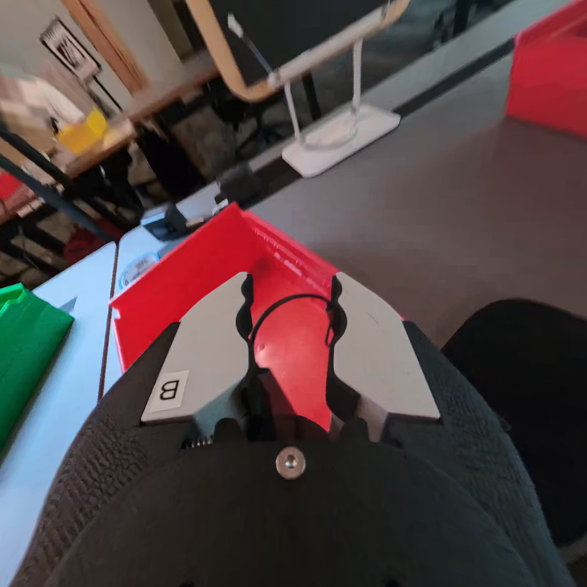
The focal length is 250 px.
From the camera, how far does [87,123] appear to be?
138.4cm

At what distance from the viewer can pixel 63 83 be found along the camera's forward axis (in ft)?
6.22

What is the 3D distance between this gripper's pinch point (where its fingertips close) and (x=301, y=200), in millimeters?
356

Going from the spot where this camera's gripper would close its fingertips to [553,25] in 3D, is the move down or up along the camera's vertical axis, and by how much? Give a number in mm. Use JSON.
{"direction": "up", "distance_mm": 359}

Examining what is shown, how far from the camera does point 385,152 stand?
1.505 feet

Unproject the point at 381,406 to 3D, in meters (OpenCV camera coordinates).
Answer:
(0.023, 0.030, 0.066)

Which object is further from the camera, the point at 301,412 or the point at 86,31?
the point at 86,31

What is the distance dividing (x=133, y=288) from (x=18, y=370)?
299mm

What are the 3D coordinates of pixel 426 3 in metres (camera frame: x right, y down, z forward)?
(1.512, -3.311, 2.809)

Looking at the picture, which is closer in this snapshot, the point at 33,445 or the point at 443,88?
the point at 33,445

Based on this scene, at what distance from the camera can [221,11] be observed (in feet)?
1.15

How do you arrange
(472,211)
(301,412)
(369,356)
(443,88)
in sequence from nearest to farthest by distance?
(369,356) < (301,412) < (472,211) < (443,88)

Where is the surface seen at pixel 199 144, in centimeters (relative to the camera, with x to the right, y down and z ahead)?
(-111.3, -176.8, 291.5)

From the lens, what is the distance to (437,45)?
7.017 feet

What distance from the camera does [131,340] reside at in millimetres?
289

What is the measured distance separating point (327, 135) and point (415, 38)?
3.04 m

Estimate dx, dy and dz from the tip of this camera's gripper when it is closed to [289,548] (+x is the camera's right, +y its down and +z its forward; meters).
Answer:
(0.001, 0.045, -0.117)

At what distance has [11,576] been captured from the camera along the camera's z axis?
272mm

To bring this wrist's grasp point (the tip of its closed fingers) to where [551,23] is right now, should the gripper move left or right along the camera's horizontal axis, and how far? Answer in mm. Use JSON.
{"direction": "right", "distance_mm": 348}

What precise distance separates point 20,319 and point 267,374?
1.604 feet

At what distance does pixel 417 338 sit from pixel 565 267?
0.939 ft

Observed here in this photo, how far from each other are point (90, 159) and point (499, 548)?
72.65 inches

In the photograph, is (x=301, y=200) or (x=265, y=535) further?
(x=301, y=200)

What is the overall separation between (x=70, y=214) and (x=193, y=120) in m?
3.76

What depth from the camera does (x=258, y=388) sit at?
8.17 inches

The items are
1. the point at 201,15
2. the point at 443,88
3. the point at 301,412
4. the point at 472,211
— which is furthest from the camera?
the point at 443,88

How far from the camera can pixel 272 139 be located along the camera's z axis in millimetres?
2065
